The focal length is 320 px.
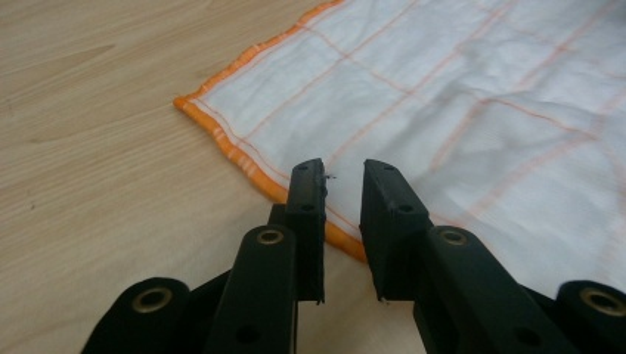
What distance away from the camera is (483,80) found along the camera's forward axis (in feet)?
0.590

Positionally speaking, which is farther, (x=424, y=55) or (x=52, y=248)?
(x=424, y=55)

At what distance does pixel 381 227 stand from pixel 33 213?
0.522 ft

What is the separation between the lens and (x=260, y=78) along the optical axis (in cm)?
18.3

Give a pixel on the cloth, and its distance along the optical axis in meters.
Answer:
[458, 95], 0.175 meters

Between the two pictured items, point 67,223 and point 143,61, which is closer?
point 67,223

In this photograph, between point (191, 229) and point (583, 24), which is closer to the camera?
point (191, 229)

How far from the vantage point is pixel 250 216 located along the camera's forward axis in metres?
0.144

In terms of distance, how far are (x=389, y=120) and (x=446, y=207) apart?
0.053m

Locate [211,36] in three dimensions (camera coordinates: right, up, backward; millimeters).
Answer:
(-64, 89, -202)

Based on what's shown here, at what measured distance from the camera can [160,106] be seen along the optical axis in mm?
175

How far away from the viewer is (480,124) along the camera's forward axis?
0.543 ft

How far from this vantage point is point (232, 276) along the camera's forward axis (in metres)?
0.062

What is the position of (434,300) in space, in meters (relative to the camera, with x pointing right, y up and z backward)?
(0.026, -0.026, -0.067)

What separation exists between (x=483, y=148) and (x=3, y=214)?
229 millimetres

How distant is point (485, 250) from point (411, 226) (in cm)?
1.6

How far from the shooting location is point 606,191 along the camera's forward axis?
0.146 metres

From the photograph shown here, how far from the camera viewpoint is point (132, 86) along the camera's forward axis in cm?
18.3
